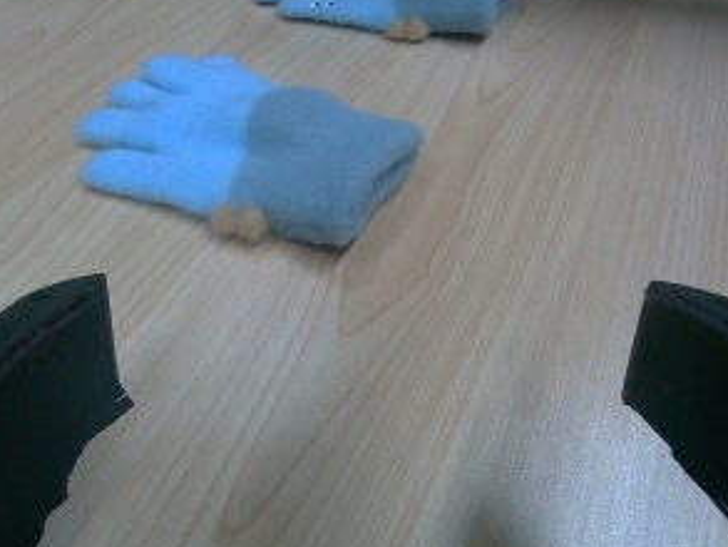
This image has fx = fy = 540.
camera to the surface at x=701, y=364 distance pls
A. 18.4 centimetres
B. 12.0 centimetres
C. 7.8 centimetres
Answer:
C
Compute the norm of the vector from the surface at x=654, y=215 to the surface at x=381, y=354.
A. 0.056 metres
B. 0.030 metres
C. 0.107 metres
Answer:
C
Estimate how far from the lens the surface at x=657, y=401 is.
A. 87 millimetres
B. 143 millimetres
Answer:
A
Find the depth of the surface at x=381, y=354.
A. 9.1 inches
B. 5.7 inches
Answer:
B
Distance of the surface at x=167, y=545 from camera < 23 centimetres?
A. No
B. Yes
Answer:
B
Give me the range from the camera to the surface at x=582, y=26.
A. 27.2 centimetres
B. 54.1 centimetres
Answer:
A
